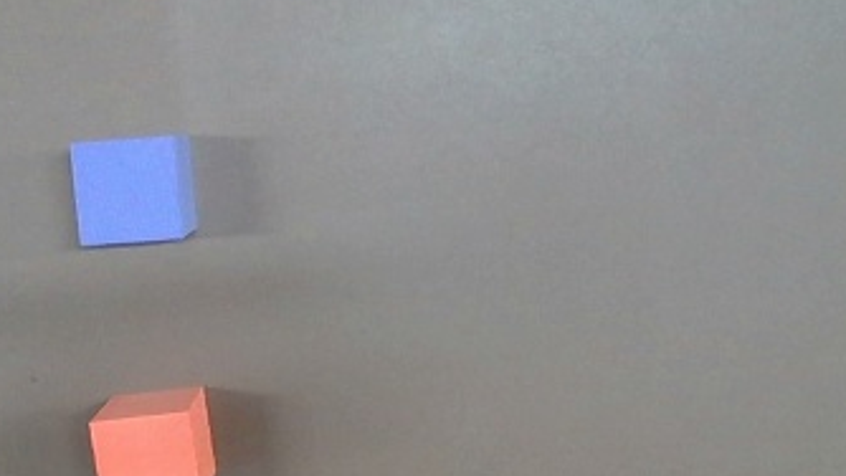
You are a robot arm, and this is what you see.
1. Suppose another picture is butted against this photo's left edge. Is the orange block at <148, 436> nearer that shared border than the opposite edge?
Yes.
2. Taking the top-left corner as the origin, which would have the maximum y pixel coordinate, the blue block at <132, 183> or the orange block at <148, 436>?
The orange block.
